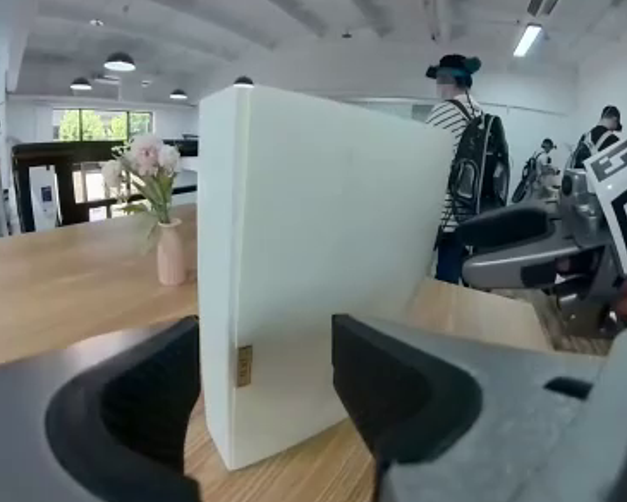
**Which is more close to camera, the point at (407,270) or the point at (40,38)?**
point at (407,270)

**Compared with the point at (52,26), is the point at (296,394) closer to the camera? Reply YES or NO.**
YES

**Report the depth value at the point at (423,107). Answer in m.**
5.27

**How far from the camera would you say the point at (62,284) is, in m?**
0.38

**i need the depth for the point at (292,40)
Answer in m.**
5.07

